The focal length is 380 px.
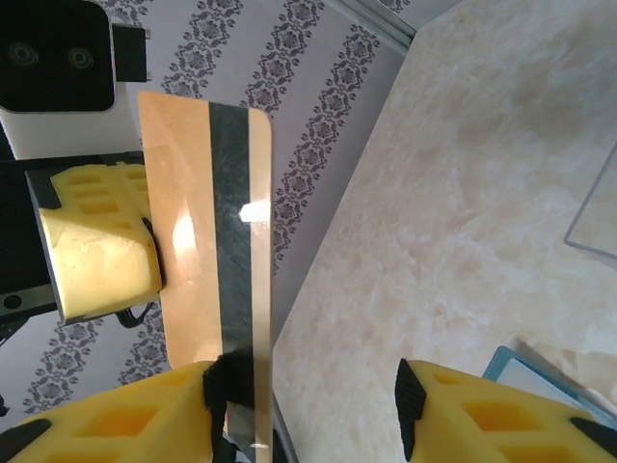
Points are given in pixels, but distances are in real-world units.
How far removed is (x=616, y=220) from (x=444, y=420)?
10.65 inches

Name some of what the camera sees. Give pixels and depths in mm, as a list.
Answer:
- orange-tan card [183,194]: 90 mm

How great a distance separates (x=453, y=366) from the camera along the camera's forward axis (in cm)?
33.1

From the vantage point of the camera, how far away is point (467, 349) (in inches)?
12.75

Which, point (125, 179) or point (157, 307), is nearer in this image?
point (125, 179)

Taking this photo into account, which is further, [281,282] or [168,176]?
[281,282]

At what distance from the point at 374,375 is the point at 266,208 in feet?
1.290

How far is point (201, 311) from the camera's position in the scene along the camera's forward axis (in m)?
0.097

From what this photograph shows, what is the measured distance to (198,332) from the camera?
0.332ft

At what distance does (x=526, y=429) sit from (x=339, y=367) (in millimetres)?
451

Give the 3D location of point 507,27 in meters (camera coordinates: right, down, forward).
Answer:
(0.241, -0.252, 0.454)

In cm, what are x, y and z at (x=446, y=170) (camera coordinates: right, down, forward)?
(16.5, -7.8, 45.2)

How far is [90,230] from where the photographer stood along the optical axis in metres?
0.106

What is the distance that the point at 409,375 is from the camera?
0.270ft

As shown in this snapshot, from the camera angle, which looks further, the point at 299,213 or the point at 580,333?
the point at 299,213

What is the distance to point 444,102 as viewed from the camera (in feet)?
1.697

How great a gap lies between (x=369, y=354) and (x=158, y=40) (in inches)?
24.35

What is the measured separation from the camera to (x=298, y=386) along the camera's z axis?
575 millimetres
